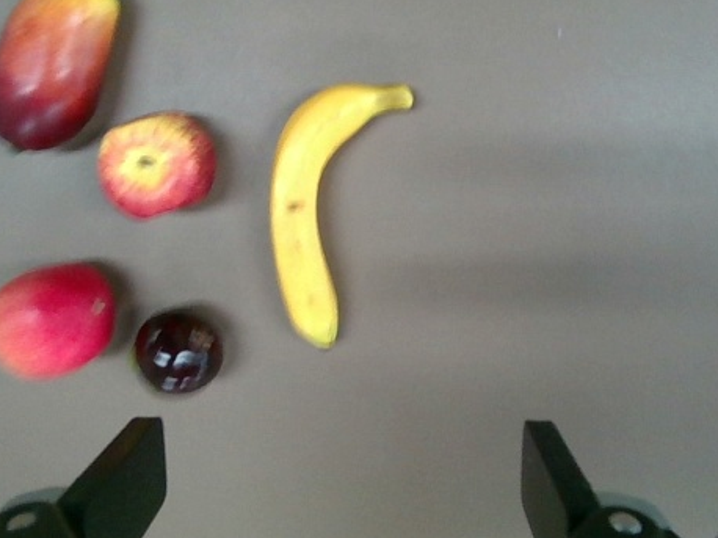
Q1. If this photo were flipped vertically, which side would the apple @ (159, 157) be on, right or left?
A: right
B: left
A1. B

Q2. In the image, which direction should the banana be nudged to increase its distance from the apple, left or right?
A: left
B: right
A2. B

